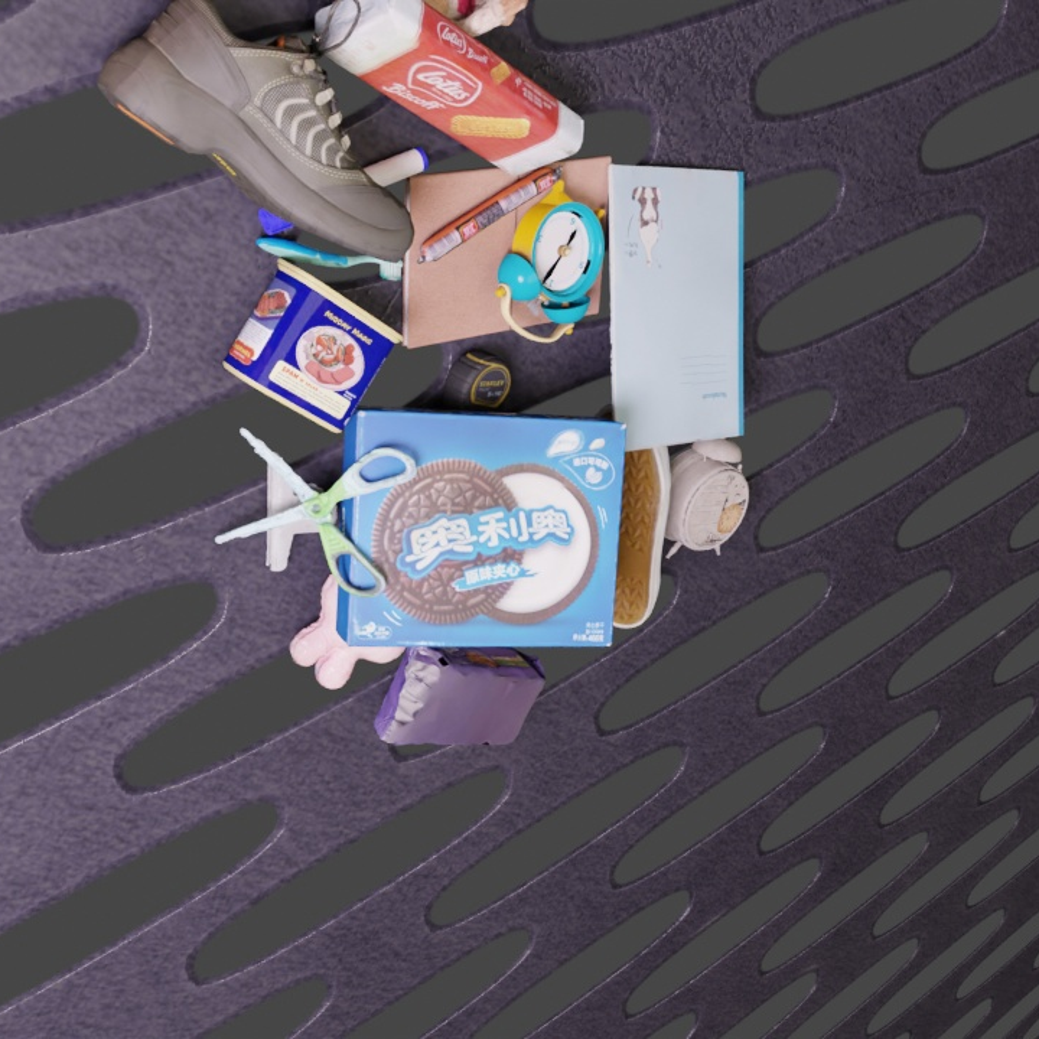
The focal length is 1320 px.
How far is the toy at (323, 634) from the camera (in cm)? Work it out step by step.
Endpoints: (323, 582), (398, 658)
True size ≈ 9.4 cm
Size in pixels = √((398 − 323)² + (658 − 582)²) = 107 px
Distance = focal length × true size ÷ size in pixels = 1320 × 9.4 ÷ 107 = 116.0 cm
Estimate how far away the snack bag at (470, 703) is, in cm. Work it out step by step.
Endpoints: (385, 695), (539, 695)
True size ≈ 14.6 cm
Size in pixels = 539 − 385 = 154 px
Distance = focal length × true size ÷ size in pixels = 1320 × 14.6 ÷ 154 = 125.1 cm
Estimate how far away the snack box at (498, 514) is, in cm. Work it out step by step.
Endpoints: (343, 525), (620, 525)
True size ≈ 23.4 cm
Size in pixels = 620 − 343 = 277 px
Distance = focal length × true size ÷ size in pixels = 1320 × 23.4 ÷ 277 = 111.5 cm
